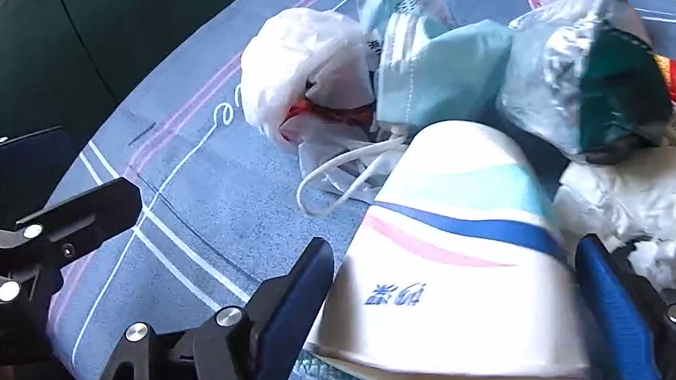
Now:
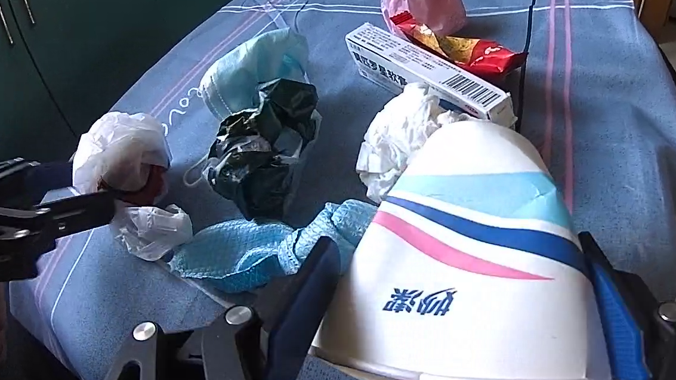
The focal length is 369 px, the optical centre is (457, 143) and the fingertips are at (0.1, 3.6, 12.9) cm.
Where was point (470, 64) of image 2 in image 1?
[674, 93]
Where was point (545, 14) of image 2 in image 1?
out of view
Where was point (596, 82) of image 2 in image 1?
out of view
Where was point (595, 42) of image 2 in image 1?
out of view
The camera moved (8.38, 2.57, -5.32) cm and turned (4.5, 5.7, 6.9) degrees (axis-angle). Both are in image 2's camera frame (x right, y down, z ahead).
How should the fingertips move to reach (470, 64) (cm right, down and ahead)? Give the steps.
Same point in image 1: (674, 93)
Lens distortion: too large to triangulate
Depth ≈ 23.0 cm
Right of the camera = (x - centre x) · depth / focal length = (470 - 457) · 23.0 / 369 = 0.8 cm
Down from the camera = (y - centre y) · depth / focal length = (64 - 143) · 23.0 / 369 = -4.9 cm
Offset = (right, down, depth) - fingertips = (0.8, -4.9, 23.0) - (0.1, 3.6, 12.9) = (0.7, -8.5, 10.1) cm
Is that point where the fingertips would close? no
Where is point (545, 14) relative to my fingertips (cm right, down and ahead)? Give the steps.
Same point in image 1: out of view, so can't triangulate
Depth ≈ 32.5 cm
Right of the camera ≈ 8.2 cm
Down from the camera ≈ -12.2 cm
Offset = (right, down, depth) - fingertips = (8.2, -12.2, 32.5) - (0.1, 3.6, 12.9) = (8.1, -15.8, 19.6) cm
Is that point where the fingertips would close? no
